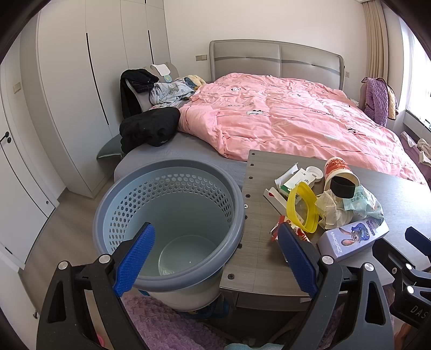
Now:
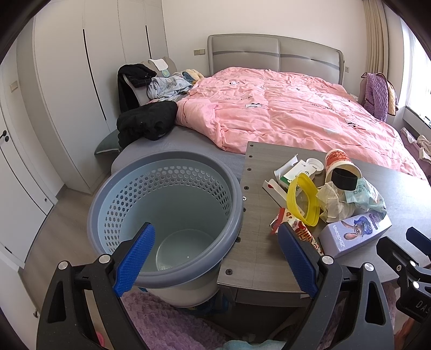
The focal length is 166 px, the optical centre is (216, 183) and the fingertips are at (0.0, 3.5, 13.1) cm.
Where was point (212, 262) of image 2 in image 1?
[214, 268]
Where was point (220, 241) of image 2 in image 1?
[223, 247]
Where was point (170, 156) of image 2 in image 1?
[173, 163]
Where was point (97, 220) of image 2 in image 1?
[103, 225]
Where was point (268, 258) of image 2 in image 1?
[268, 264]
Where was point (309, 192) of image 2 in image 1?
[308, 200]
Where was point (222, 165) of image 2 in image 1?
[224, 174]
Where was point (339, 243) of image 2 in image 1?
[337, 249]
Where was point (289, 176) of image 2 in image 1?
[289, 184]
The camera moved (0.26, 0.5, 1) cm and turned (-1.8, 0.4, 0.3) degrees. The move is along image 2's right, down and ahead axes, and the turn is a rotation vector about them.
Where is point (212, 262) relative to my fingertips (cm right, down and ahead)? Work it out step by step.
In image 1: (214, 268)
Lens distortion: small
Corrected for the turn = (214, 268) rotated by (1.8, -0.4, -0.3) degrees = (213, 262)
Shift in x = 213 - 212 = 1 px, too small to triangulate
Depth ≈ 17.7 cm
Right of the camera ≈ -0.5 cm
Down from the camera ≈ 9.1 cm
From the fingertips = (right, down, depth) - fingertips = (-0.5, 9.1, 17.7) - (0.0, 3.5, 13.1) = (-0.5, 5.6, 4.6) cm
Is that point where the fingertips would close? no
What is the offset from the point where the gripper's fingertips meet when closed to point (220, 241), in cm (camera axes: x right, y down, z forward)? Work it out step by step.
In image 1: (223, 247)
Lens distortion: small
Corrected for the turn = (223, 247) rotated by (1.8, -0.4, -0.3) degrees = (222, 241)
Shift in x = 222 - 220 = 2 px, too small to triangulate
Depth ≈ 18.7 cm
Right of the camera ≈ 0.5 cm
Down from the camera ≈ 6.8 cm
From the fingertips = (right, down, depth) - fingertips = (0.5, 6.8, 18.7) - (0.0, 3.5, 13.1) = (0.5, 3.3, 5.6) cm
Is that point where the fingertips would close? no
